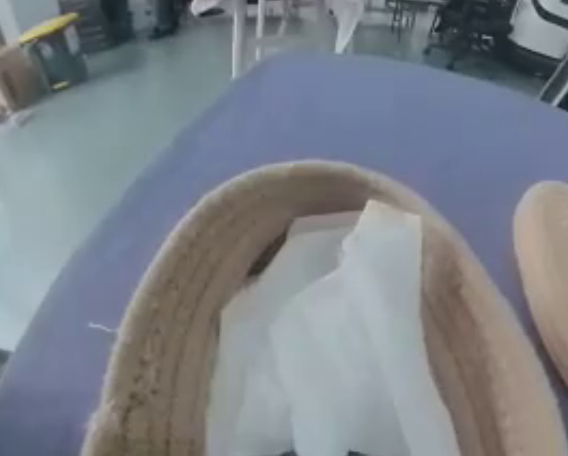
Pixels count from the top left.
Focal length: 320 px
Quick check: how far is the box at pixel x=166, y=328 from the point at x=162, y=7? Around 371.7 cm.
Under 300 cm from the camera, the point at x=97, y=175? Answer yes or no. Yes.
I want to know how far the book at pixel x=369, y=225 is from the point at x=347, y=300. No book visible.
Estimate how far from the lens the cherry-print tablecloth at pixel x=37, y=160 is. Not in frame.
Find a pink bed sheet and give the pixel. Pink bed sheet not found.
